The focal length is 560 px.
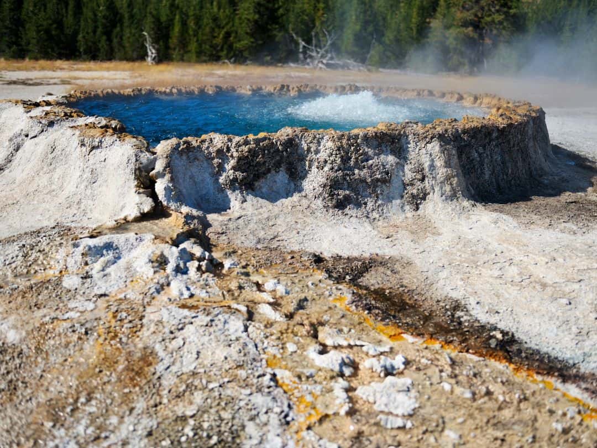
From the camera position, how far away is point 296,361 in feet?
19.9

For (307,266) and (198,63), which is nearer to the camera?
(307,266)

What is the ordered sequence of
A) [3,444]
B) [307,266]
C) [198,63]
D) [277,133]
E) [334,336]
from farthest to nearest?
[198,63] > [277,133] > [307,266] > [334,336] > [3,444]

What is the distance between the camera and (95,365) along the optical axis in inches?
232

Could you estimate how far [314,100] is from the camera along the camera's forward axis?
16.3 m

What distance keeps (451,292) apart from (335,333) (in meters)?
2.01

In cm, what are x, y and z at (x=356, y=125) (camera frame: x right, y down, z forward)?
(138, -236, 1352)

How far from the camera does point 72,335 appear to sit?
622 cm

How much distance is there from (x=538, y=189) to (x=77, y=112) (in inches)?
371

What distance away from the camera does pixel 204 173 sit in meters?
9.48

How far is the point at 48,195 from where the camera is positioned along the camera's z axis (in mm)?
9336

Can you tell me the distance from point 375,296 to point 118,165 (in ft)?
15.3

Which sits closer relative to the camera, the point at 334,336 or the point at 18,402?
the point at 18,402

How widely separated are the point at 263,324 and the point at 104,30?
21.0m

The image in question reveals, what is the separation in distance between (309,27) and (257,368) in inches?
896

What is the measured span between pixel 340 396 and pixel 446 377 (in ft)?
3.98

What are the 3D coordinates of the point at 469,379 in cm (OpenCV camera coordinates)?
(183, 166, 603)

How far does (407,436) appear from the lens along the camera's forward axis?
532cm

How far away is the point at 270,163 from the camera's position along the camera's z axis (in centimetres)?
971

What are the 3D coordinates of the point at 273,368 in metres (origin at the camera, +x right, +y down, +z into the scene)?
(-0.26, 1.52, 5.95)

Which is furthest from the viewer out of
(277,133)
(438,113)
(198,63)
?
(198,63)

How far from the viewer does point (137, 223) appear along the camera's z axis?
27.6 feet

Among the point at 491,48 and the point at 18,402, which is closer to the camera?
the point at 18,402
